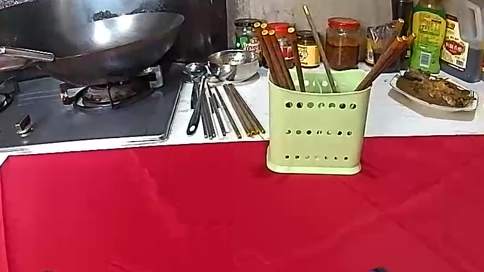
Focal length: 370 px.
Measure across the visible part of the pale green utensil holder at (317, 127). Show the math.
Real span: about 15.6 cm
Edges: (317, 174), (320, 70)
Apparent span = sqrt((320 - 317)^2 + (174 - 70)^2) = 104 px
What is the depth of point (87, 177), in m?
0.552
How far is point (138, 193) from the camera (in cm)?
51.2
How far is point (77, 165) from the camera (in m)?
0.587
